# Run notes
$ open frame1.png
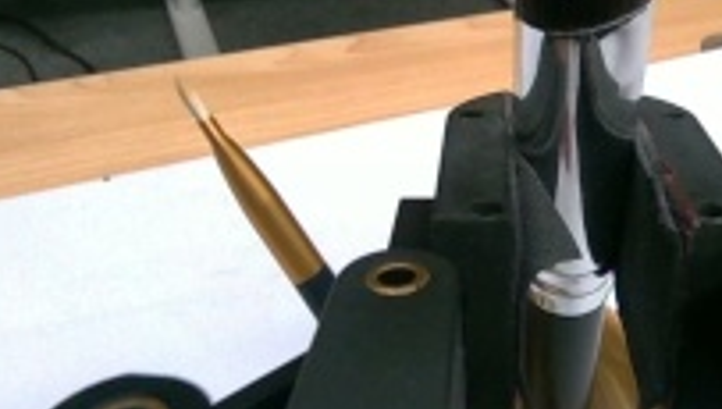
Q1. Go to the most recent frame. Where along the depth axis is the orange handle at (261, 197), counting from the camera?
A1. 14.8 centimetres.

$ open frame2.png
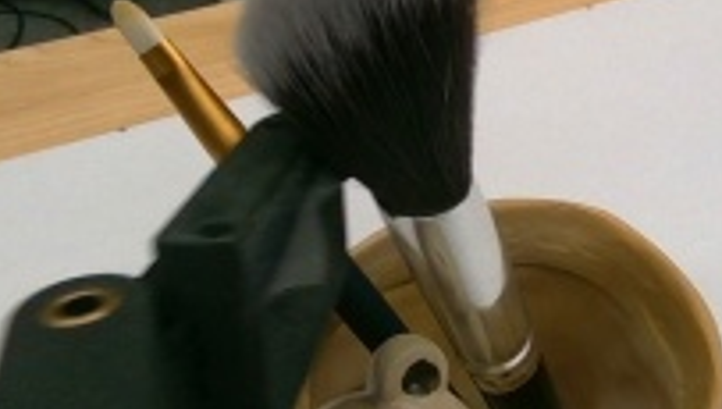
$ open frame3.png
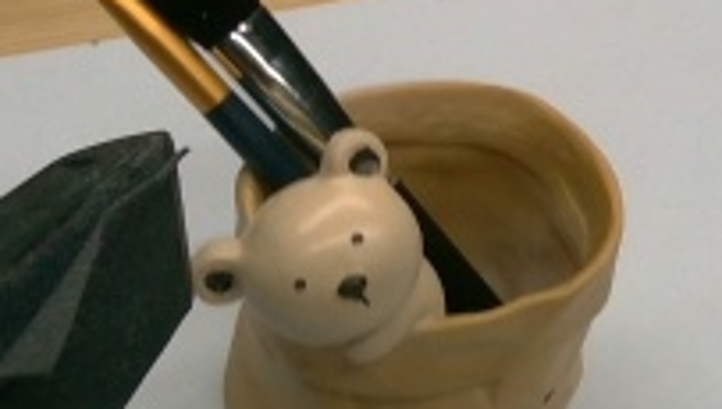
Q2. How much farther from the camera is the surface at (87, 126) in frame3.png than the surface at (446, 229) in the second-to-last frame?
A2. 18.6 centimetres.

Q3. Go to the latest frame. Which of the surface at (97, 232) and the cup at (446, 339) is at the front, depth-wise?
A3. The surface at (97, 232).

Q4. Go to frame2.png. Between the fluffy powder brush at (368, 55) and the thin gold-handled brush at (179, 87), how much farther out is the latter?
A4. 3.7 centimetres.

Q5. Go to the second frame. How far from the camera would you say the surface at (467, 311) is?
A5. 10.1 centimetres.

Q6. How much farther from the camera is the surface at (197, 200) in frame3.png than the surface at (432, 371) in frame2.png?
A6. 15.6 centimetres.

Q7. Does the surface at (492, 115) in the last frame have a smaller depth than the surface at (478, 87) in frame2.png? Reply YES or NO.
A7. YES.

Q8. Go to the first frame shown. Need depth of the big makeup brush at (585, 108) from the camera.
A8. 8.4 centimetres.

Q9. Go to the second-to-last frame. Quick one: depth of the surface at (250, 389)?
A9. 7.6 centimetres.

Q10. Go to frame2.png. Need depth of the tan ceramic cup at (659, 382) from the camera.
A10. 14.8 centimetres.

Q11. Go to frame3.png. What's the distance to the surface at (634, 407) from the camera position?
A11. 20.8 centimetres.

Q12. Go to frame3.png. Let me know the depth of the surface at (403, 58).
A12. 30.9 centimetres.

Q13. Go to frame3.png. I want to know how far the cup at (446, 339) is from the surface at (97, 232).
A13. 7.6 centimetres.

